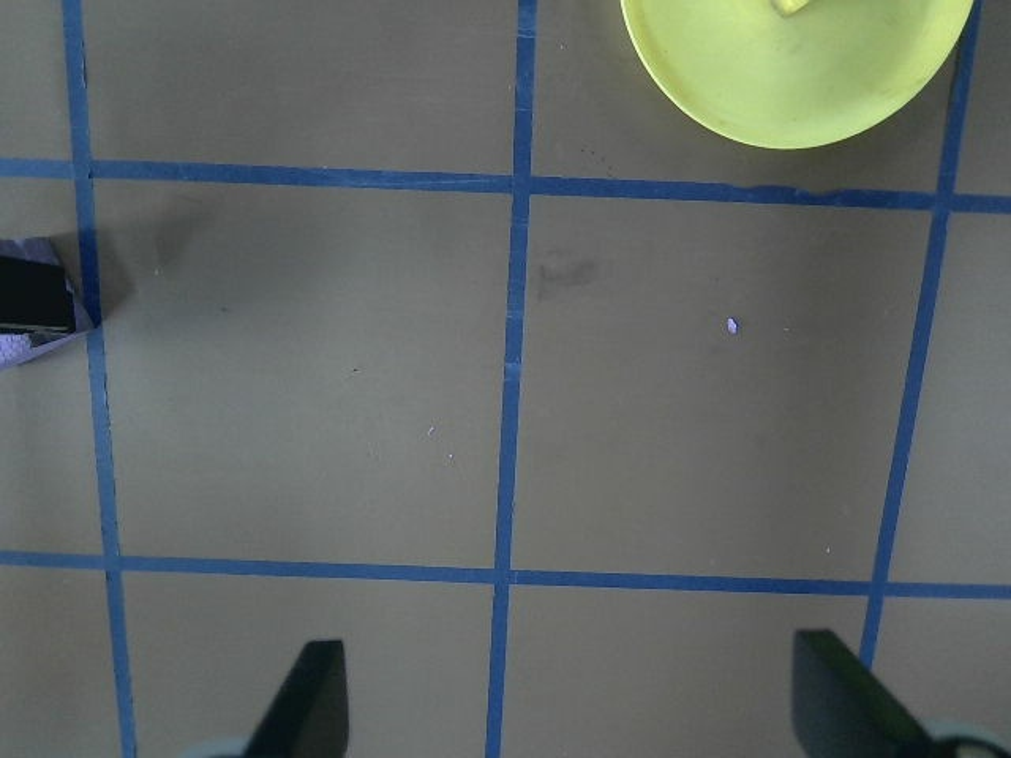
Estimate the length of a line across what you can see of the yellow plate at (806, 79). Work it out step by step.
Physical size ≈ 14.7 cm
Edge pixels: (650, 74), (934, 74)
Size in the image = 934 − 650 = 284 px
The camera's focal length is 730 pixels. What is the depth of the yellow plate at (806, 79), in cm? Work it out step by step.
Depth = focal length × physical size / size in the image = 730 × 14.7 / 284 = 37.8 cm
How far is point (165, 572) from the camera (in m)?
0.461
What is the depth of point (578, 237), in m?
0.413
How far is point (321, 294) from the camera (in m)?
0.421
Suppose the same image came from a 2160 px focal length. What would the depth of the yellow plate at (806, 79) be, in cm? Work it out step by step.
Depth = focal length × physical size / size in the image = 2160 × 14.7 / 284 = 111.8 cm
